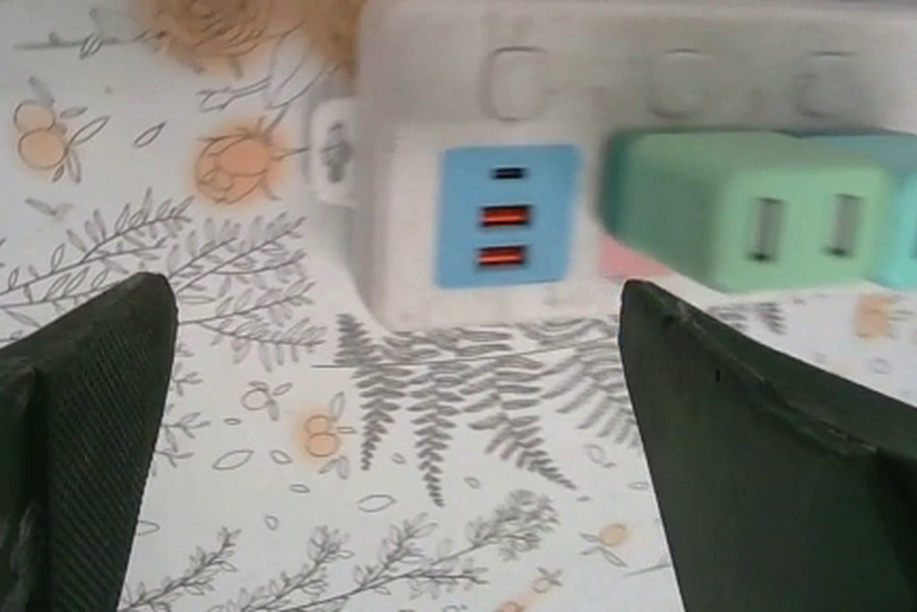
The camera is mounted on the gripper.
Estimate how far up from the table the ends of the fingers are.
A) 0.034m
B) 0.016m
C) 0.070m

C) 0.070m

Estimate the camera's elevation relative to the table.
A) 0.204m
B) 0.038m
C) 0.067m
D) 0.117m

A) 0.204m

